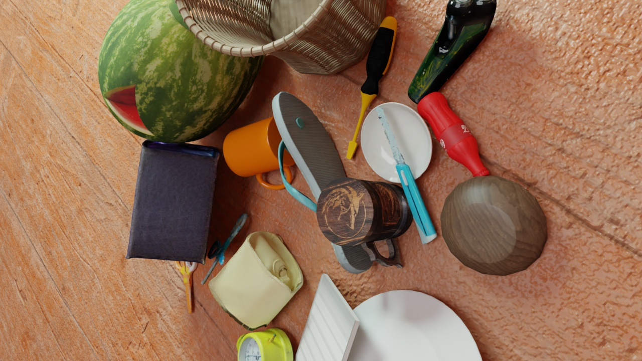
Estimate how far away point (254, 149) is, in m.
0.675
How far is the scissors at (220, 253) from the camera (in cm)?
76.6
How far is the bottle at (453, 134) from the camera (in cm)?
54.6
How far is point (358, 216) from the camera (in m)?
0.530
